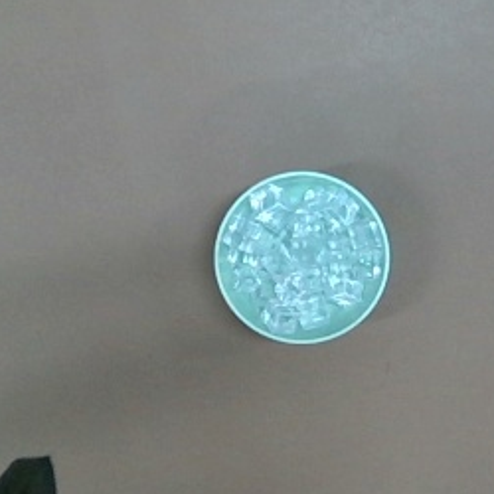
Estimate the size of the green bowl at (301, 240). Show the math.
Physical size ≈ 13.6 cm
Opposite edges: (214, 256), (390, 256)
Size in pixels = 390 - 214 = 176 px
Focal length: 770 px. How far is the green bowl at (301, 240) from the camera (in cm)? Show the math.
Distance = focal length · physical size / size in pixels = 770 · 13.6 / 176 = 59.5 cm
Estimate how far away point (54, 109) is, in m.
0.619
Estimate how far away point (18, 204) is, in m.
0.626
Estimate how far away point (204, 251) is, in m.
0.636
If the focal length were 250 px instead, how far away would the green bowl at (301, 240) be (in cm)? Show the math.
Distance = focal length · physical size / size in pixels = 250 · 13.6 / 176 = 19.3 cm
